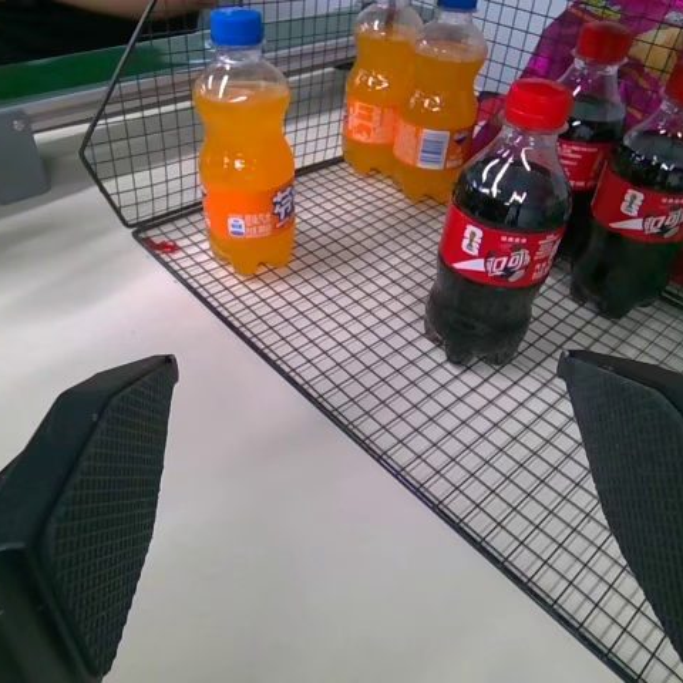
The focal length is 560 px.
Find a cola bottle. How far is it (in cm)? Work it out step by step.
Position in the image: (498, 229)
Edge pixels: (470, 363), (540, 81)
Span in the image = √((540 − 470)² + (363 − 81)²) = 291 px
Actual span ≈ 15.4 cm
Depth = focal length × actual span ÷ span in the image = 560 × 15.4 ÷ 291 = 29.6 cm
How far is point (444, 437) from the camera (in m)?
0.297
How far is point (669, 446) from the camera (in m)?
0.072
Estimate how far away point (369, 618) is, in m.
0.223
